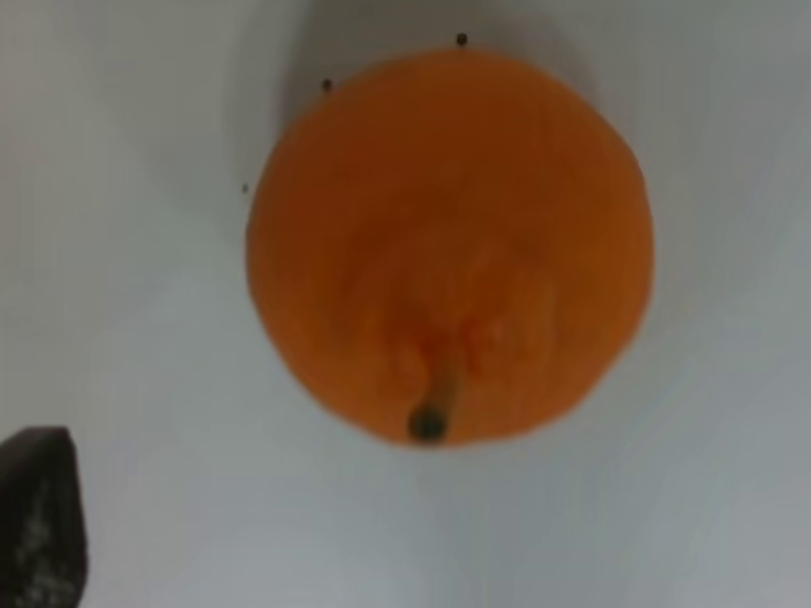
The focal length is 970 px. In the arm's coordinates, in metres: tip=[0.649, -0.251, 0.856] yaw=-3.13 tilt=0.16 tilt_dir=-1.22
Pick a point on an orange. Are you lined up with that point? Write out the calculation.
Orange: pixel (451, 245)
Going straight down, the gripper lands at: (456, 364)
Offset right in the picture ≈ -0.001 m
Offset up in the picture ≈ 0.019 m
Picture right, in the arm's axes = (cos(yaw), sin(yaw)) = (cos(-3.13), sin(-3.13)) = (-1.000, -0.012)
Picture up, in the arm's axes = (-sin(yaw), cos(yaw)) = (0.012, -1.000)
Move = offset right × picture right + offset up × picture up = -0.001 × (-1.000, -0.012) + 0.019 × (0.012, -1.000) = (0.001, -0.019) m
Goal = tip + move = (0.649, -0.251) + (0.001, -0.019) = (0.650, -0.270) m
Distance to move = √(0.001² + (-0.019)²) = 0.019 m
Lined up (within 0.02 m)? 0.019 < 0.02, so yes
